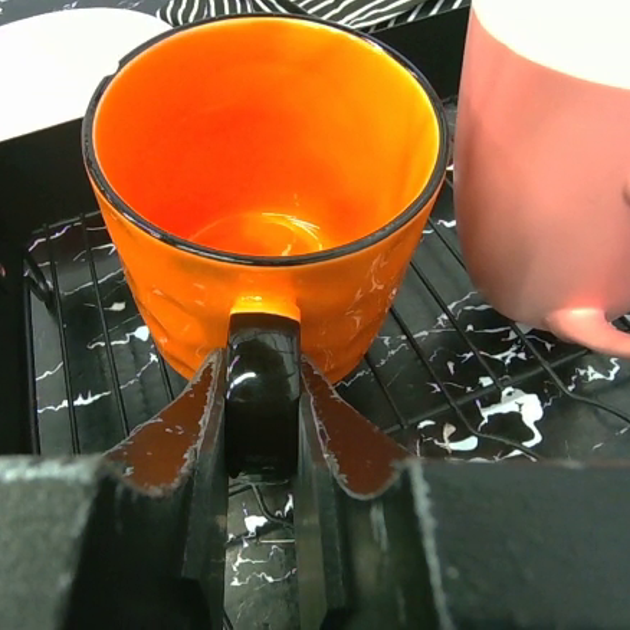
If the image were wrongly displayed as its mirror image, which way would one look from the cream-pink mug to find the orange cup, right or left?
Right.
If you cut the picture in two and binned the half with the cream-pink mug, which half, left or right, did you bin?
Right.
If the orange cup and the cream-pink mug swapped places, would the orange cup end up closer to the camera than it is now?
Yes.
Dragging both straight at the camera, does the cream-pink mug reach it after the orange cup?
No.
